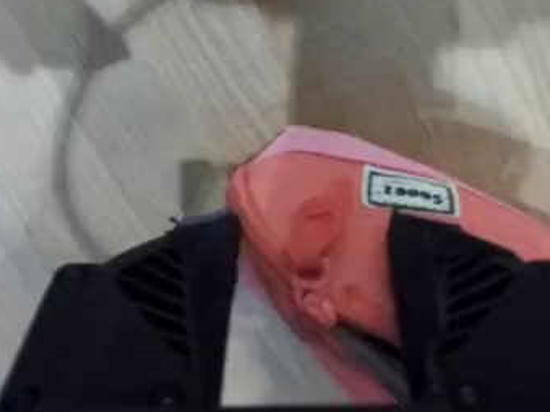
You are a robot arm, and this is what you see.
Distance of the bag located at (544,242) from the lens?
8.7 inches.
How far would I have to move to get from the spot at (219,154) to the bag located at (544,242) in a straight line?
5.4 inches.
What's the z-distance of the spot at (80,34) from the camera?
9.7 inches.
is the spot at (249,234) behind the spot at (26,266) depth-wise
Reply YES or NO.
NO.
